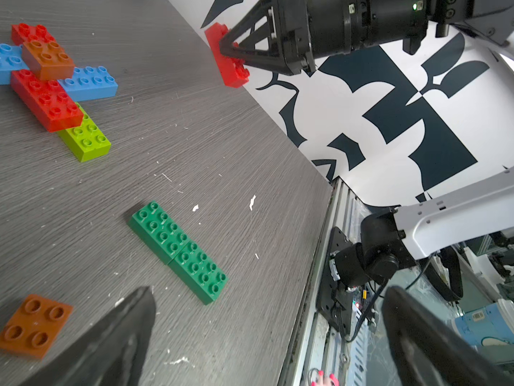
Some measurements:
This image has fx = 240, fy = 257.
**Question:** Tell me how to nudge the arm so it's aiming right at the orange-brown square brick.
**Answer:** 16.8cm left, 8.6cm down

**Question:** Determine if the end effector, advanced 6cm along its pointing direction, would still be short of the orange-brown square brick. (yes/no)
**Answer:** No

